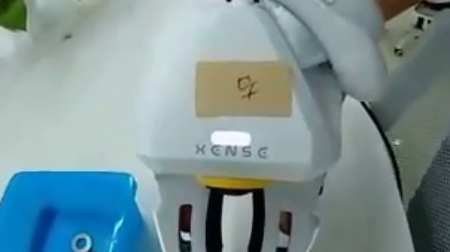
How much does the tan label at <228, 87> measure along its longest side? 2.6 cm
